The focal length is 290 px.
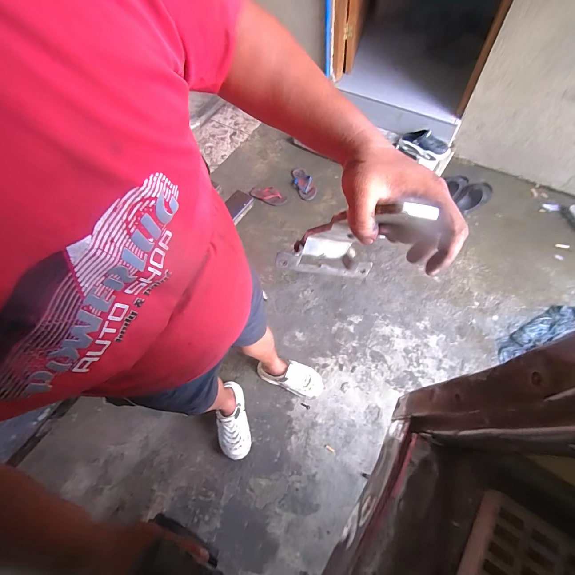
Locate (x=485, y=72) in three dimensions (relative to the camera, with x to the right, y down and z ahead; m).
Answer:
(1.150, -1.246, 1.707)

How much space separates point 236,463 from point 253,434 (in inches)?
5.13

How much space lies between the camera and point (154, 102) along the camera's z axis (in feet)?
0.67

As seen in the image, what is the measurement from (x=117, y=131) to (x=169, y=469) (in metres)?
1.41

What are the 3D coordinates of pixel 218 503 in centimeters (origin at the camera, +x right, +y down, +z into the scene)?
(-27.4, 85.6, 116.6)

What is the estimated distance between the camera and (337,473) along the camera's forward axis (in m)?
1.18

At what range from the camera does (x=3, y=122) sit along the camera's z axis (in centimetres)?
14.8

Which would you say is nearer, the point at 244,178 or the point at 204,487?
the point at 204,487

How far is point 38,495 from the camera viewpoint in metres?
0.34

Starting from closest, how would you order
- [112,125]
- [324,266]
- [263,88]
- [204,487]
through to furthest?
[112,125] < [263,88] < [324,266] < [204,487]

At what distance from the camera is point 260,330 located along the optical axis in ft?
2.93

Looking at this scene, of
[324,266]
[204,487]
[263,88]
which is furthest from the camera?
[204,487]

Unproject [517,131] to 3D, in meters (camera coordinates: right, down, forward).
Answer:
(1.336, -0.909, 1.715)

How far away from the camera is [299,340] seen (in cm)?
143.5

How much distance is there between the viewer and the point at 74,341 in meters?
0.24

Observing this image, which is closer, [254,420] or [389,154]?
[389,154]

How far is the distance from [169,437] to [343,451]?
75.2 cm

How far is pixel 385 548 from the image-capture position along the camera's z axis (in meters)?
0.36

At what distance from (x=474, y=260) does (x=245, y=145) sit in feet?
5.14

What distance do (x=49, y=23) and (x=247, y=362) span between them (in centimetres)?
133.1

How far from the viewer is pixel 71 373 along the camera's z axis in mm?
260

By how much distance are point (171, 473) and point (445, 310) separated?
1449 mm

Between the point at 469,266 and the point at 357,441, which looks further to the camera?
the point at 469,266
